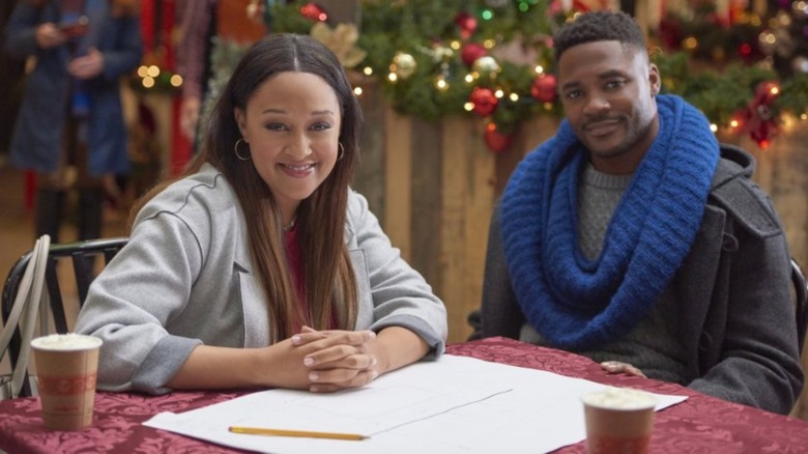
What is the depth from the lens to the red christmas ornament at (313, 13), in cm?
414.1
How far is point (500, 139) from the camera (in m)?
3.760
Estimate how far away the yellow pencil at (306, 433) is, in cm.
139.8
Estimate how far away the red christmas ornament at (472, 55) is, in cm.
385.9
